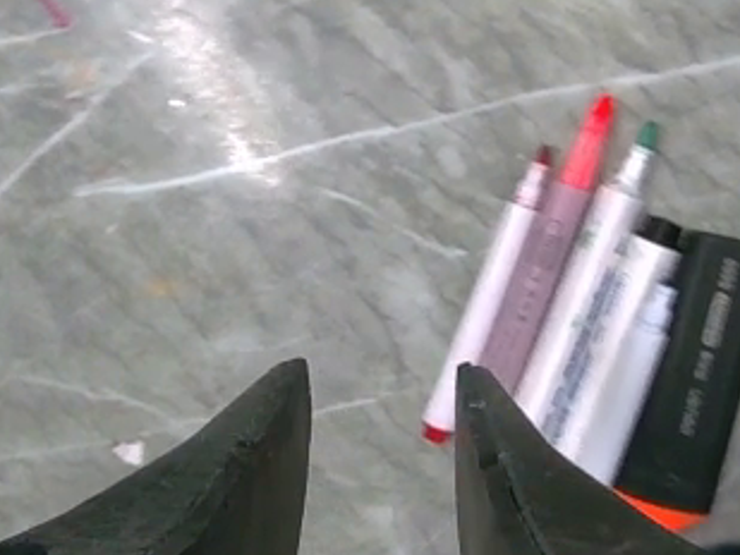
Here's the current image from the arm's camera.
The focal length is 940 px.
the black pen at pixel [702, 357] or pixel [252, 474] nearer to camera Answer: Of the black pen at pixel [702, 357] and pixel [252, 474], the lower depth value goes to pixel [252, 474].
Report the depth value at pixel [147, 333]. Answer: The camera depth at pixel [147, 333] is 28.9 centimeters.
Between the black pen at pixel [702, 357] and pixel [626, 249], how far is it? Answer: The direct distance between pixel [626, 249] and the black pen at pixel [702, 357] works out to 3.4 centimeters.
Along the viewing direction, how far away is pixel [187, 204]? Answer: The image puts pixel [187, 204] at a depth of 28.2 centimeters.
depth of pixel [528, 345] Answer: The camera depth at pixel [528, 345] is 25.6 centimeters.
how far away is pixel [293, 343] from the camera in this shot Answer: In this image, the depth of pixel [293, 343] is roughly 28.0 centimeters.
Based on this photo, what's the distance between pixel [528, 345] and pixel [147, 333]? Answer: The direct distance between pixel [528, 345] and pixel [147, 333] works out to 11.6 centimeters.
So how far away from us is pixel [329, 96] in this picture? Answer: Pixel [329, 96] lies at roughly 26.9 centimeters from the camera.
